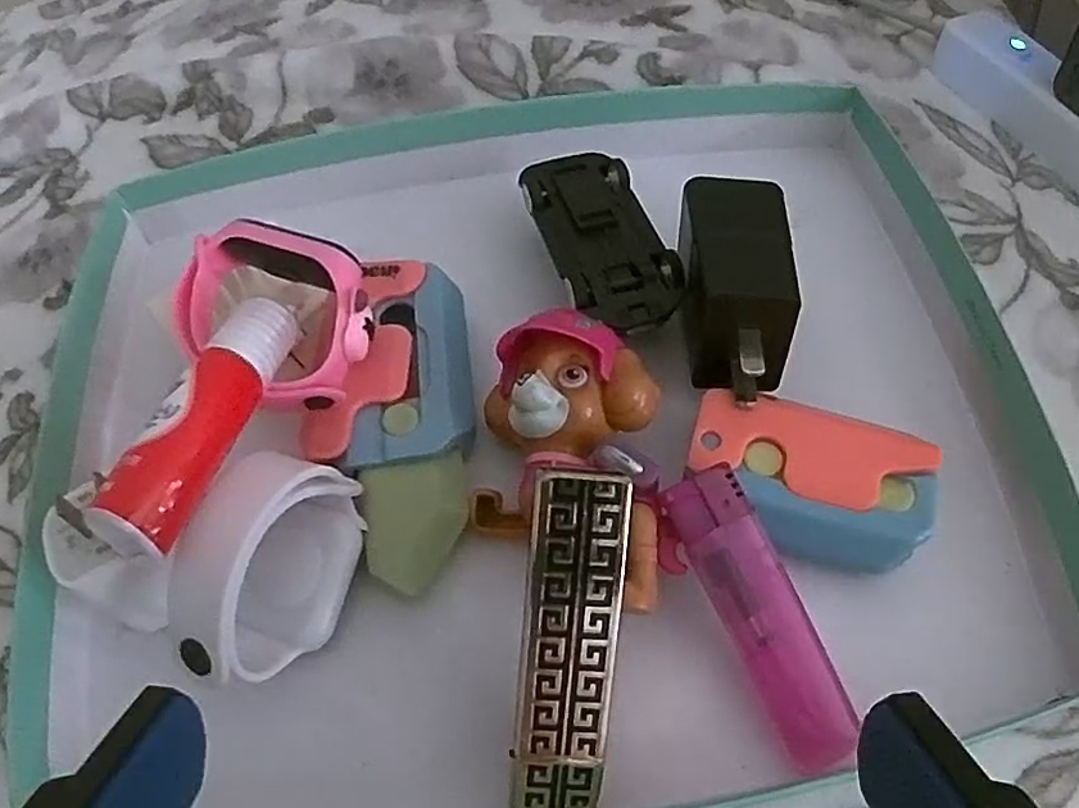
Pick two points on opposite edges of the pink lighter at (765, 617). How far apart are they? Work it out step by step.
Real size ≈ 1.9 cm
Endpoints: (730, 637), (800, 598)
Size in the image = √((800 - 730)² + (637 - 598)²) = 80 px
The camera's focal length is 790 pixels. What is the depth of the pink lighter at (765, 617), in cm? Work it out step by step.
Distance = focal length · real size / size in the image = 790 · 1.9 / 80 = 18.8 cm
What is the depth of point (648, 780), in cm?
18.4
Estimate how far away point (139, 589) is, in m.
0.18
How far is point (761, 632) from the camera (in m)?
0.18
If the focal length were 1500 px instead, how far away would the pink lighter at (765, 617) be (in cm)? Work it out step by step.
Distance = focal length · real size / size in the image = 1500 · 1.9 / 80 = 35.6 cm
